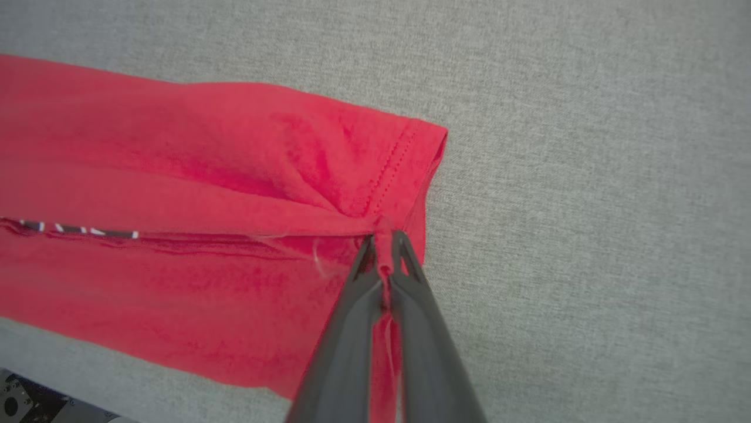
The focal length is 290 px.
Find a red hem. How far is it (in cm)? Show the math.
Position in the image: (405, 171)
Edges: (386, 161), (428, 182)
Size in the image = √((428 - 386)² + (182 - 161)²) = 47 px
True size ≈ 2.1 cm
Depth = focal length · true size / size in the image = 290 · 2.1 / 47 = 13.0 cm
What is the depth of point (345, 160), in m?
0.129
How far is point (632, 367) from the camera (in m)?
0.127
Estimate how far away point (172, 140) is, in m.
0.134
